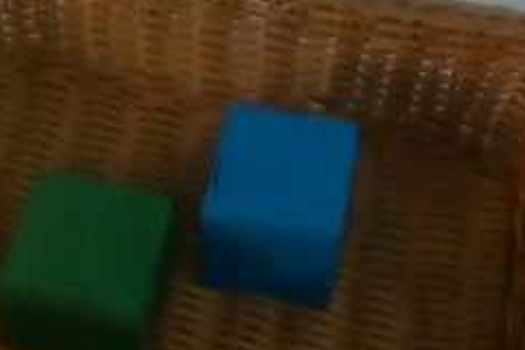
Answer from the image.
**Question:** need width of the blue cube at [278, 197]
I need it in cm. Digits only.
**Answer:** 4.9

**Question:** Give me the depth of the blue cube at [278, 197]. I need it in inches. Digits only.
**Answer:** 18.2

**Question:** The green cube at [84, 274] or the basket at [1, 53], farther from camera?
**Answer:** basket

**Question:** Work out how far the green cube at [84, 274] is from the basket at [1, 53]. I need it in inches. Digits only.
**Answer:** 5.6

